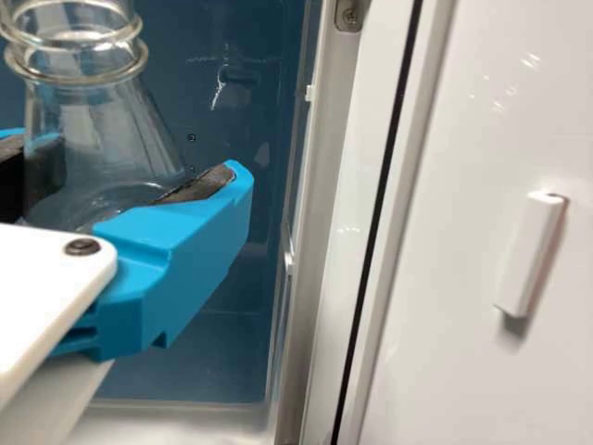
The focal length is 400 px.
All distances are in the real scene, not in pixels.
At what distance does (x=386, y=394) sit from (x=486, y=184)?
0.314ft

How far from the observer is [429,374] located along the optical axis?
144mm

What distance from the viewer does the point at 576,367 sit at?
0.101 m

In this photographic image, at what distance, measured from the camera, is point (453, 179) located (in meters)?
0.129

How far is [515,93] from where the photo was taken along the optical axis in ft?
0.361

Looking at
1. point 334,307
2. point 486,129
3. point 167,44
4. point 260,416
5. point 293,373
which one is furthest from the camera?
point 167,44

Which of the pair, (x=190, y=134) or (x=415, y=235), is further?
(x=190, y=134)

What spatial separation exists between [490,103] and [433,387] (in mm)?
96

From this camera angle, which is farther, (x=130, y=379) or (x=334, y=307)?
(x=130, y=379)

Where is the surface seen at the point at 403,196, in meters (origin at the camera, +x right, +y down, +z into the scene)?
(0.040, -0.010, 0.146)

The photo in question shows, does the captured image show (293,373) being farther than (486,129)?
Yes

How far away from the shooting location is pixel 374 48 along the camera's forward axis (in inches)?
5.96

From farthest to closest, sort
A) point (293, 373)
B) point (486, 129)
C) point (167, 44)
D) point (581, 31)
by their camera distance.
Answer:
point (167, 44), point (293, 373), point (486, 129), point (581, 31)

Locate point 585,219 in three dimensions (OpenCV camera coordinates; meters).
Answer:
(0.070, -0.001, 0.097)

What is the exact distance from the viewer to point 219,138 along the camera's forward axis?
380mm

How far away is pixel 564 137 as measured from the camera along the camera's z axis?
10.0cm

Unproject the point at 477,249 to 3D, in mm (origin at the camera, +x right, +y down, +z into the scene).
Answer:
(56, 8, 123)

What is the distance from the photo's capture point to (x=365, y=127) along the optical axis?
159mm

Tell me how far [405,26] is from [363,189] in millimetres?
59

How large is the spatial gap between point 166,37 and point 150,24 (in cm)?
1.6

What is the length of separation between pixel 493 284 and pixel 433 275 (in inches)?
0.90

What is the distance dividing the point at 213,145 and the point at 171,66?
7.5 centimetres

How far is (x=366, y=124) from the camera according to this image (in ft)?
0.520
